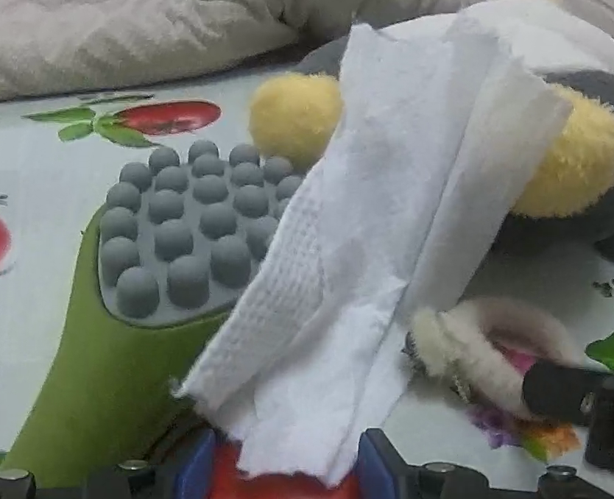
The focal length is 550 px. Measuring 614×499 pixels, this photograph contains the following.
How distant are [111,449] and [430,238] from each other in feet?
0.431

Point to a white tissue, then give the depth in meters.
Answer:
[384, 263], 0.206 meters

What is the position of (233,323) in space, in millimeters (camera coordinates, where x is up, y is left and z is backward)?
(-21, 21, -156)

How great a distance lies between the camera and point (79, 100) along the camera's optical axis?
1.206 feet

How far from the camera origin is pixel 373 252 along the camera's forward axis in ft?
0.668

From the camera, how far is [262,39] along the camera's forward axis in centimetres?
41.3

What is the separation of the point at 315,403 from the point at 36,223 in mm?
163

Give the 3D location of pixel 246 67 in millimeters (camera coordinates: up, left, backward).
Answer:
(149, 48, -433)

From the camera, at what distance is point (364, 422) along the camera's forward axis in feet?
0.591

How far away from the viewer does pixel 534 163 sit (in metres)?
0.167

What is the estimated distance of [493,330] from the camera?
0.665 feet

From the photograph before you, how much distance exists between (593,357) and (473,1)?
14.35 inches

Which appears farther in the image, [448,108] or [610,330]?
[610,330]

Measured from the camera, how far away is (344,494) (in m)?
0.158

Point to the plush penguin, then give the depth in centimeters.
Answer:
[576, 161], 16.4 centimeters

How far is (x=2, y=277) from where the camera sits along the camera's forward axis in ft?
0.712

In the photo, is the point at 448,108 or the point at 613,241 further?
the point at 613,241

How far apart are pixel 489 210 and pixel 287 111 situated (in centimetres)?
8.9

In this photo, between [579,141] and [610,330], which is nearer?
[579,141]
